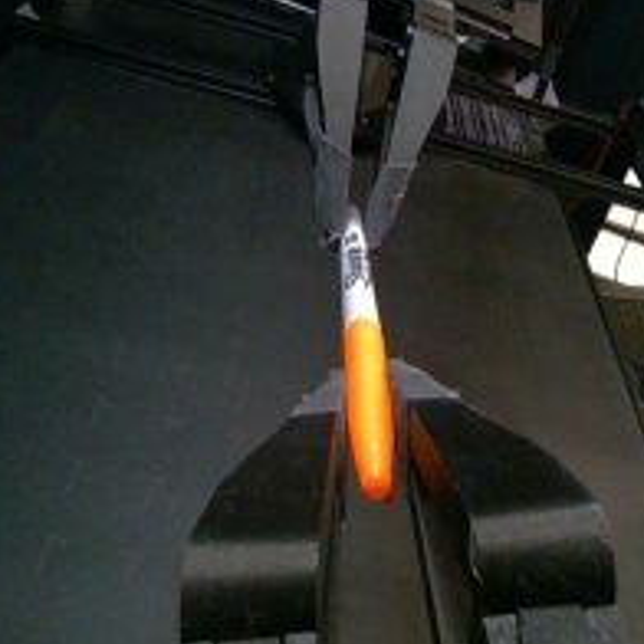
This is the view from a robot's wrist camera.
Estimate the distance between the camera and the spot at pixel column 113, row 573. Use millimeters. Answer: 328 mm
Distance from camera to the spot at pixel column 415, row 612: does it exceed 200 mm? True or false? Answer: true
From the viewpoint of this shot, is the spot at pixel column 428, row 313 under 1000 mm away? True or false? Answer: true
Which one is closer to the lens, the spot at pixel column 484, row 215 or the spot at pixel column 464, row 313, in this image? Answer: the spot at pixel column 464, row 313
Looking at this photo, what's the depth of the spot at pixel column 425, row 244 (millimeters)? Answer: 581 mm
